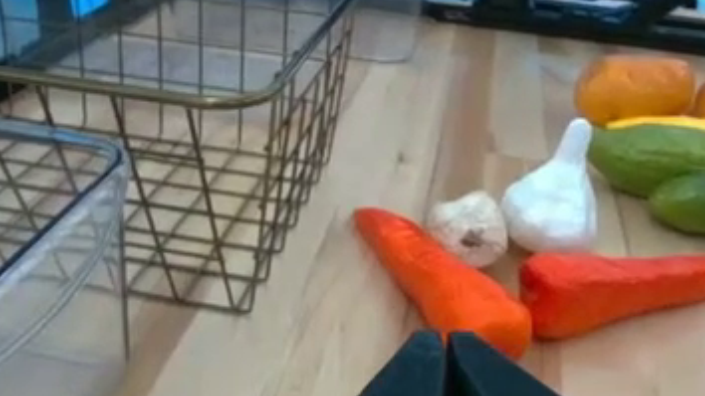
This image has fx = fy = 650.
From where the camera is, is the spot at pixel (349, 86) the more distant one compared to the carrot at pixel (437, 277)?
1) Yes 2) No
1

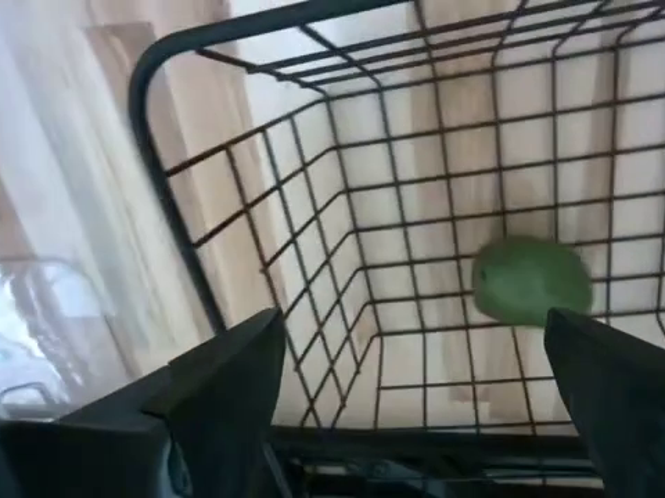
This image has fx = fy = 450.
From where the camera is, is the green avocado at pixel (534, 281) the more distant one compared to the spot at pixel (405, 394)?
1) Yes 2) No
2

